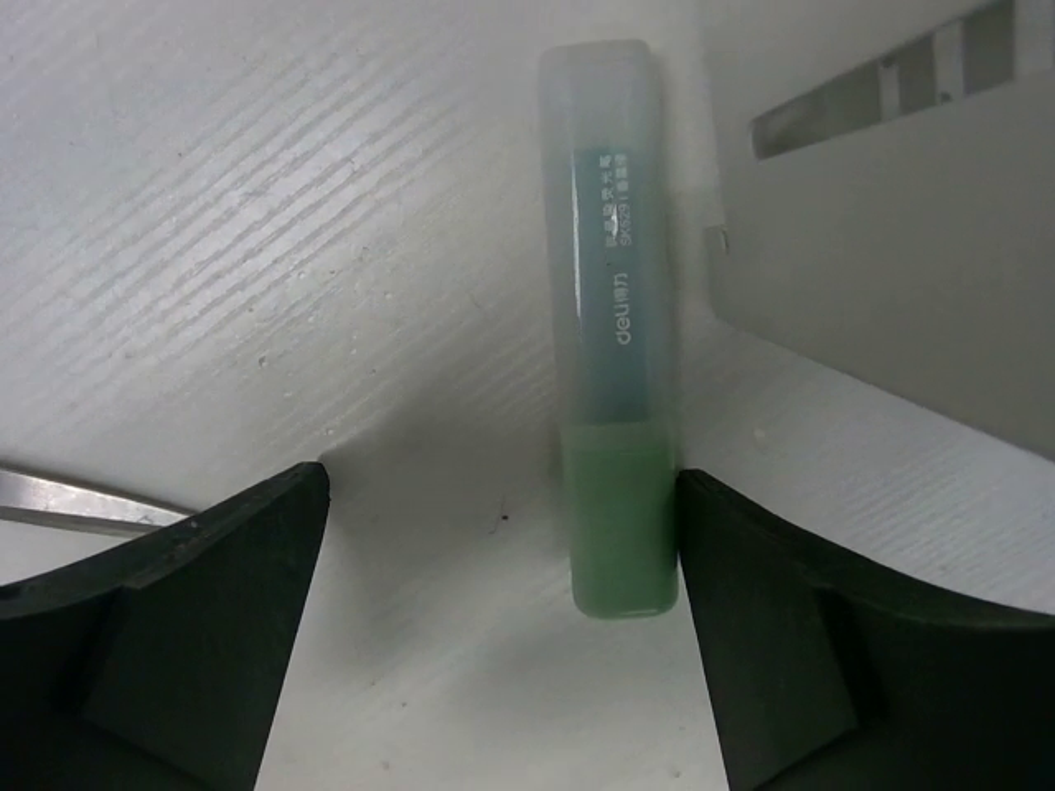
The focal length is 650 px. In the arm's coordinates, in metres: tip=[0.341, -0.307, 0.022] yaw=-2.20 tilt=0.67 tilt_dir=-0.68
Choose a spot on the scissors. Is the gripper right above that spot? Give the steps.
Scissors: pixel (42, 501)
Going straight down, the gripper lands at: (497, 478)
Error right in the picture: about -0.107 m
Error up in the picture: about -0.005 m
Picture right, in the arm's axes = (cos(yaw), sin(yaw)) = (cos(-2.20), sin(-2.20)) = (-0.589, -0.808)
Picture up, in the arm's axes = (-sin(yaw), cos(yaw)) = (0.808, -0.589)
Move = error right * picture right + error up * picture up = -0.107 * (-0.589, -0.808) + (-0.005) * (0.808, -0.589) = (0.059, 0.089) m
Target = tip + move = (0.341, -0.307) + (0.059, 0.089) = (0.400, -0.218) m
Distance to move = sqrt(0.059^2 + 0.089^2) = 0.107 m
Lined up (within 0.02 m)? 0.107 >= 0.02, so no
